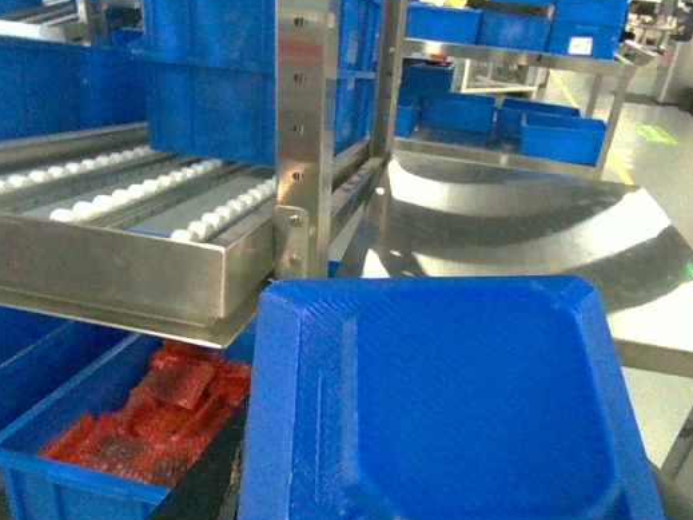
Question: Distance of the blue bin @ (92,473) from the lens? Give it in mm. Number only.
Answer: 721

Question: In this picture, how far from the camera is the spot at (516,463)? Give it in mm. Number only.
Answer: 59

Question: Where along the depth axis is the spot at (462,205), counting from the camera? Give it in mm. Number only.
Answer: 976

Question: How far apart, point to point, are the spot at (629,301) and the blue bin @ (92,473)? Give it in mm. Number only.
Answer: 749

